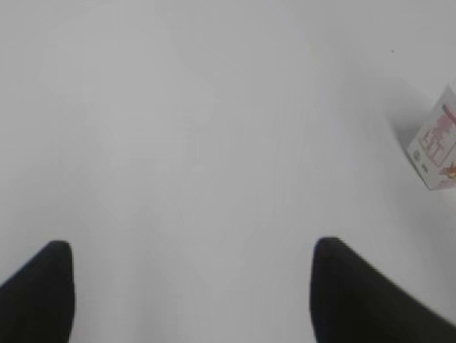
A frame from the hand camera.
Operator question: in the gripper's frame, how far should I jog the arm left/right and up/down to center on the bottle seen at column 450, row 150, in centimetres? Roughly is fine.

Go 20 cm to the right and 7 cm down.

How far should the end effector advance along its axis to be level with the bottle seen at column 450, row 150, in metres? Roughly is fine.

0.25 m along the approach axis.

